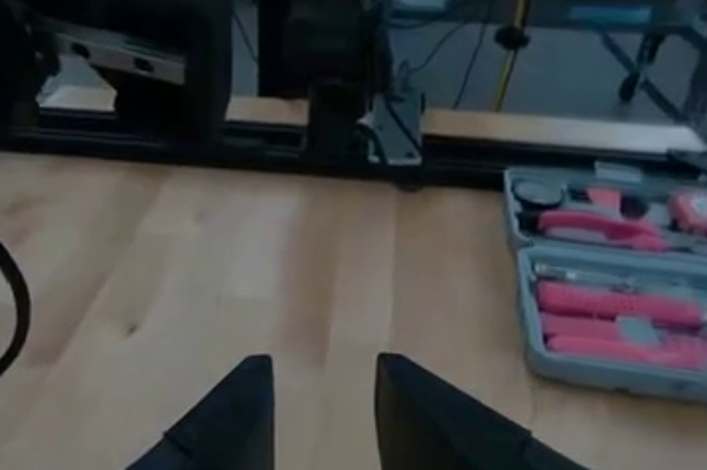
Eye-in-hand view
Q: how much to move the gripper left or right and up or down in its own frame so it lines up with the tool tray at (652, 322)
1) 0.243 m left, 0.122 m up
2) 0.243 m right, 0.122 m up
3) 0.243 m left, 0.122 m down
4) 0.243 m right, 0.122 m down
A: 4)
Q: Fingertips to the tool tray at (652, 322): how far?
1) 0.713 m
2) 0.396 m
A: 2)
